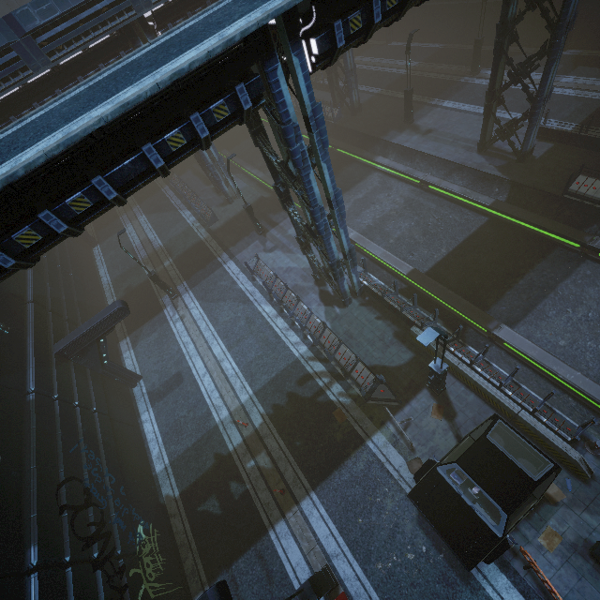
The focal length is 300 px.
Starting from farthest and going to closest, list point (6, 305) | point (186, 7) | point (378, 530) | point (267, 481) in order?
1. point (186, 7)
2. point (6, 305)
3. point (267, 481)
4. point (378, 530)

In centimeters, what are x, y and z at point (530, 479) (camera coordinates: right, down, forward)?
(637, 497, 830)

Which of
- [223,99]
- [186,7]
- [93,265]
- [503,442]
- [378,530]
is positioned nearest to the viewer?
[223,99]

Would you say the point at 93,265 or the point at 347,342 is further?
the point at 93,265

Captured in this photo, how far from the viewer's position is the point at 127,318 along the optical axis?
69.5 ft

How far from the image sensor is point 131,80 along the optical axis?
6895 millimetres

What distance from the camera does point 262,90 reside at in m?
7.72

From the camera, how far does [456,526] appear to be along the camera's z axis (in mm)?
8641

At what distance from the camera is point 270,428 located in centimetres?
1372

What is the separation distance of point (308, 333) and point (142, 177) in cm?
1041

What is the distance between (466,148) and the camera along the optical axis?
66.4 feet

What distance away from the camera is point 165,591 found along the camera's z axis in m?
10.5

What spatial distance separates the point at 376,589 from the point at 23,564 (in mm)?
10123

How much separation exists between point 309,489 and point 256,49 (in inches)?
566

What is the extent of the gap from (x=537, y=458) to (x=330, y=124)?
29.0m

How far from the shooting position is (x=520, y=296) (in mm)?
14688

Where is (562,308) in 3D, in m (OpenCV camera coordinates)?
(12.08, 0.41, 13.78)

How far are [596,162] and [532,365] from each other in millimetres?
12595

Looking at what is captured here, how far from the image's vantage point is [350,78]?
81.7 ft

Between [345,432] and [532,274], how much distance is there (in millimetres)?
12256

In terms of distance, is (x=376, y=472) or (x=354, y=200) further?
(x=354, y=200)

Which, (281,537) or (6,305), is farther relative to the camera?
(6,305)

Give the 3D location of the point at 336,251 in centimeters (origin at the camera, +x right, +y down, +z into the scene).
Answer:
(156, -208, 1295)
